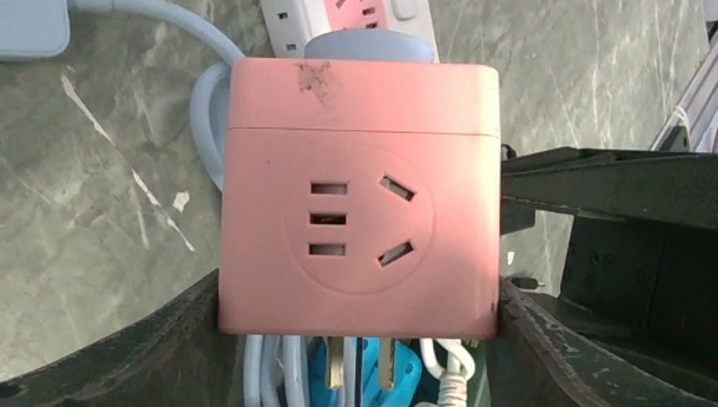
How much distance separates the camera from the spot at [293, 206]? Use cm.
Maybe 12.2 cm.
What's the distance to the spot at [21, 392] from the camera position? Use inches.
The depth is 3.0 in.
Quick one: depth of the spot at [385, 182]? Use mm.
About 122 mm.
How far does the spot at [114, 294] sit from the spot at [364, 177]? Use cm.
Best guess: 14.9 cm.
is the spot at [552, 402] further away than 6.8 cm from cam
yes
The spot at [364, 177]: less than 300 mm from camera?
yes
